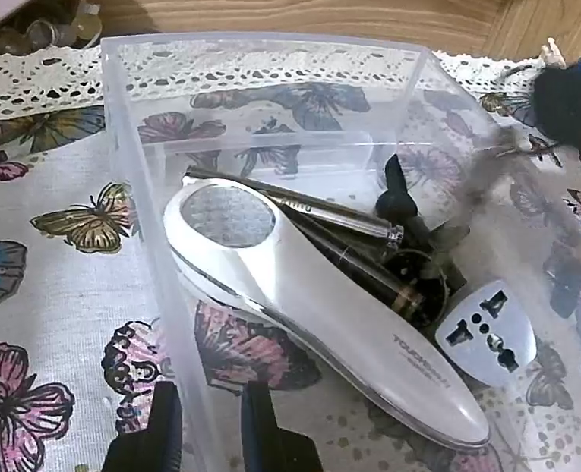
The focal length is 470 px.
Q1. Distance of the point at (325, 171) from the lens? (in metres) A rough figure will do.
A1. The point at (325, 171) sits about 0.25 m away.

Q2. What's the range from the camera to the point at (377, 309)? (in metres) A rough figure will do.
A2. Close to 0.16 m.

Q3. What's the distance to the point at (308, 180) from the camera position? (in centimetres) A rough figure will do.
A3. It's about 25 cm away.

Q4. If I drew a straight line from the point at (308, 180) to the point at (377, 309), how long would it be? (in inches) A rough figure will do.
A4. About 4 in apart.

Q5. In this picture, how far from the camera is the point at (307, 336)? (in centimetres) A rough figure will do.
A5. Somewhere near 16 cm.

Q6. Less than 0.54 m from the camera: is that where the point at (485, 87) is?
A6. Yes

